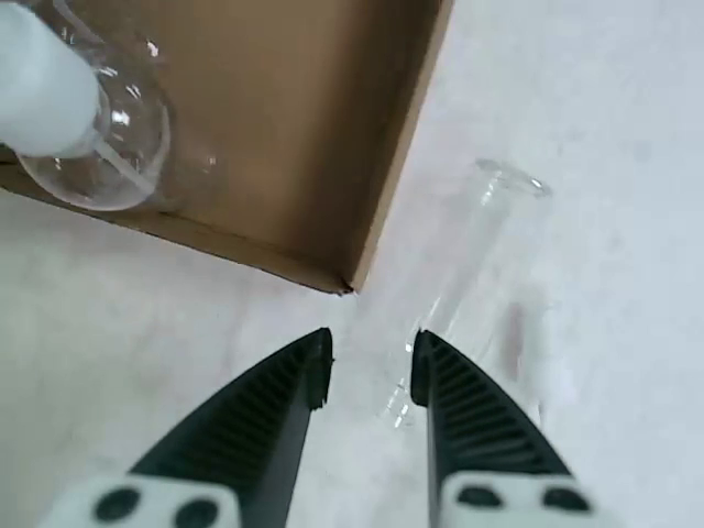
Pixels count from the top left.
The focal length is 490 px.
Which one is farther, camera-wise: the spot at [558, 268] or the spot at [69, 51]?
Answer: The spot at [558, 268].
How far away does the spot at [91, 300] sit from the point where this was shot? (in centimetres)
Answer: 21.3 centimeters.
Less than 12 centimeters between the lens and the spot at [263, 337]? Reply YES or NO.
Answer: NO.
